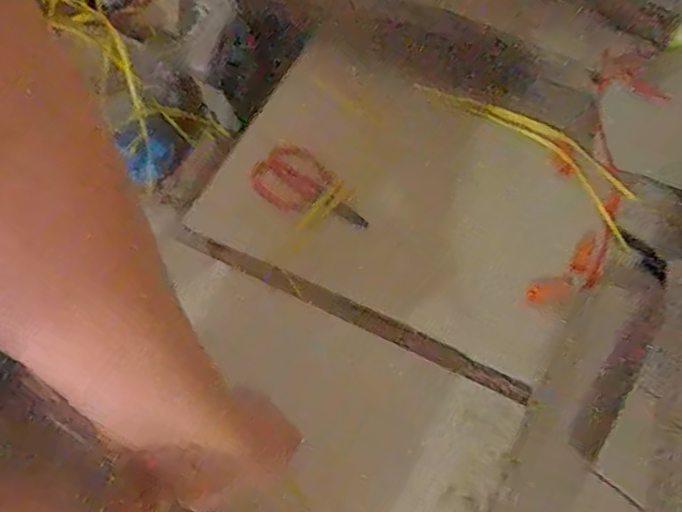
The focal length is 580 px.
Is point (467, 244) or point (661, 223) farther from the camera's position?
point (467, 244)

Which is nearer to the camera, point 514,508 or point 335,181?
point 514,508

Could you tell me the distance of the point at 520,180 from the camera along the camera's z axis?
2.801 feet

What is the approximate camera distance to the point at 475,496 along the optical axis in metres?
0.578

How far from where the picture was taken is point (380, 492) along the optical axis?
576 mm

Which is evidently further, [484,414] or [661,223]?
[661,223]

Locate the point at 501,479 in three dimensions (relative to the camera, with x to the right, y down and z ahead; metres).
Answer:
(0.164, 0.227, 0.589)

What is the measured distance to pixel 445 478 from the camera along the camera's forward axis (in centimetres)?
58.2

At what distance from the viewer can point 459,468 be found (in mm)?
588

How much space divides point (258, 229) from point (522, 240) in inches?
15.46

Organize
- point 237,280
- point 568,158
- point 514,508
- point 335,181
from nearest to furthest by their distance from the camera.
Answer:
1. point 514,508
2. point 237,280
3. point 335,181
4. point 568,158

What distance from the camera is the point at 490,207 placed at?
2.812 feet

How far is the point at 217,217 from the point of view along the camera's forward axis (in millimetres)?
824

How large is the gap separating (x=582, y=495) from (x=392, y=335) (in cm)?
25.5

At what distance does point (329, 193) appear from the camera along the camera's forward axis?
74.7cm

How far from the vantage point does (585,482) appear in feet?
1.936

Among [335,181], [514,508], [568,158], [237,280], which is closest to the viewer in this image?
[514,508]

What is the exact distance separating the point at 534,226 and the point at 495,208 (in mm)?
65

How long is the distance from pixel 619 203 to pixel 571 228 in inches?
2.78

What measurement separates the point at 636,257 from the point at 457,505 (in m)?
0.435

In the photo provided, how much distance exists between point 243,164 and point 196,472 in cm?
49.9

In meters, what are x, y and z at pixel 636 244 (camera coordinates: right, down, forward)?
(0.405, -0.016, 0.790)

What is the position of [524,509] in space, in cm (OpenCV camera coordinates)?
(18.2, 25.2, 57.4)
